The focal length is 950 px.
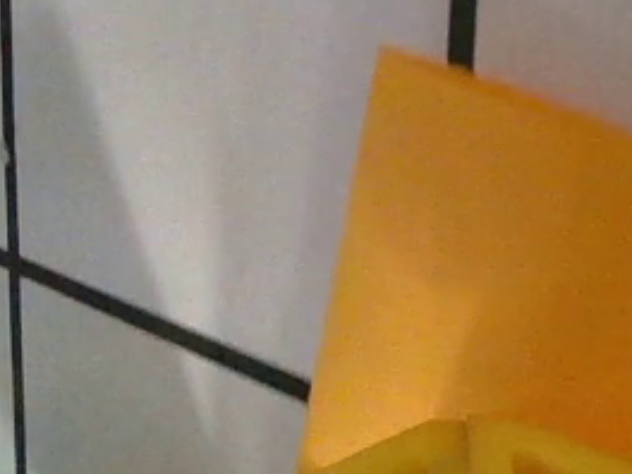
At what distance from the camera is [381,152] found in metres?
0.113

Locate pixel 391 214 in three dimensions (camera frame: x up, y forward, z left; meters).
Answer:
(0.003, 0.113, -0.009)

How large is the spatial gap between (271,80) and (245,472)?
0.201 feet

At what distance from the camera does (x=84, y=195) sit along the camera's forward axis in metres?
0.168

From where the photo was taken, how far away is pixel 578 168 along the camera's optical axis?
0.314ft

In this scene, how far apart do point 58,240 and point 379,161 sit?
8.2 centimetres

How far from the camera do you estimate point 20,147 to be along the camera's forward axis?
0.586 ft

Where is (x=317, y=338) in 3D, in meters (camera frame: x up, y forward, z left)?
(-0.014, 0.134, -0.001)

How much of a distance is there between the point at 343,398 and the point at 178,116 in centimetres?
5.1

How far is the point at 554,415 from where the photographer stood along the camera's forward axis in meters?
0.102

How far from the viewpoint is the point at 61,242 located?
0.176 m

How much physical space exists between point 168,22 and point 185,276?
39 millimetres

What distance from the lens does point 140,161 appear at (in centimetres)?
15.5

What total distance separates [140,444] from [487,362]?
0.271 ft

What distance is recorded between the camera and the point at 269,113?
5.21 inches

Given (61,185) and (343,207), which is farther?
(61,185)

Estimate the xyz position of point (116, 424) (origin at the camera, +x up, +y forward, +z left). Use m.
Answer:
(-0.032, 0.174, 0.034)

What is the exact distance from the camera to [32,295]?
0.186 m

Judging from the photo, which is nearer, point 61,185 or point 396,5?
point 396,5

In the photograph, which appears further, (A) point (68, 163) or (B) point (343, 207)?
(A) point (68, 163)

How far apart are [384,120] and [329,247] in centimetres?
2.3
